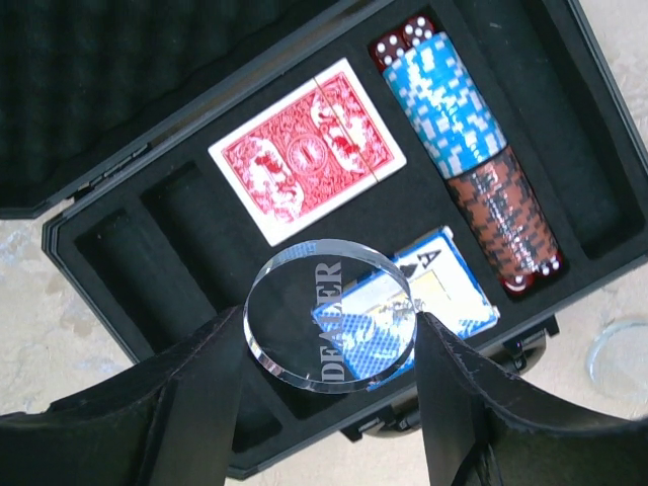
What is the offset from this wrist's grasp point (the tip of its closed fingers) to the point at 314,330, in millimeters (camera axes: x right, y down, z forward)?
(-6, 1, -15)

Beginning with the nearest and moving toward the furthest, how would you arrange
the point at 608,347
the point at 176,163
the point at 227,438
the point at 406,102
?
the point at 227,438 → the point at 406,102 → the point at 176,163 → the point at 608,347

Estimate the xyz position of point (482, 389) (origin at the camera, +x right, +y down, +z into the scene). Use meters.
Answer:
(0.029, 0.027, 0.079)

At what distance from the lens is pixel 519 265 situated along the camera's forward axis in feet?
0.779

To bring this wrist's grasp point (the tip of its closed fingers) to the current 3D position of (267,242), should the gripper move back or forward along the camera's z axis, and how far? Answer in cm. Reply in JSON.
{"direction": "forward", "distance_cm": 10.8}

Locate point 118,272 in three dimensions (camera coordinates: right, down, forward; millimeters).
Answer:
(-133, 19, 293)

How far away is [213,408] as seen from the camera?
10.4 cm

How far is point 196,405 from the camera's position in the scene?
94mm

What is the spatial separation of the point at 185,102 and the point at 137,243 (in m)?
0.100

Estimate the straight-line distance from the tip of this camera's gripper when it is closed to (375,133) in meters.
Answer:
0.125

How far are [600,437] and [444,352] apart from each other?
60mm

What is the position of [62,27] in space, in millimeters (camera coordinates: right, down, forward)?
(-125, -103, 216)

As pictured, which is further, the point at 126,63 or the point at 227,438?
the point at 126,63

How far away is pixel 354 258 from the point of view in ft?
0.428

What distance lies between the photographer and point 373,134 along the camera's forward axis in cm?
23.7

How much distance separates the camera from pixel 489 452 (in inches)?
2.53

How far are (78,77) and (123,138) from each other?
0.118 ft

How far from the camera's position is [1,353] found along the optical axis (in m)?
0.352

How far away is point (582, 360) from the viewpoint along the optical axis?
319 millimetres

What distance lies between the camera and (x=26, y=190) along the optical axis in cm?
26.4

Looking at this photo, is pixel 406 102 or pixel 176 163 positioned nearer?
pixel 406 102

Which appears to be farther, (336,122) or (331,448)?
(331,448)

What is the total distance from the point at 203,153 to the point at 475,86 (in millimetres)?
155

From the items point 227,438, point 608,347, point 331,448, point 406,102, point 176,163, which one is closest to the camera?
point 227,438

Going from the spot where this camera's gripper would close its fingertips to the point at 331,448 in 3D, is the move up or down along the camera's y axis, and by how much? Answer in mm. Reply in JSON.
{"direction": "down", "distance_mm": 140}

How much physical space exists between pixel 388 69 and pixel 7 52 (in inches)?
7.26

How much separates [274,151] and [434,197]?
0.093 metres
